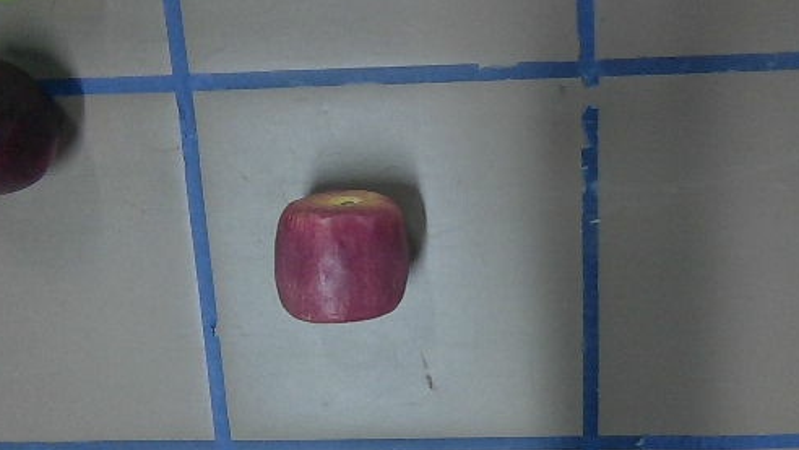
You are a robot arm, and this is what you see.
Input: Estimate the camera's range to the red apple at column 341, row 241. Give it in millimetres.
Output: 393 mm.
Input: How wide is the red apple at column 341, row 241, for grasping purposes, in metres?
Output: 0.072 m.
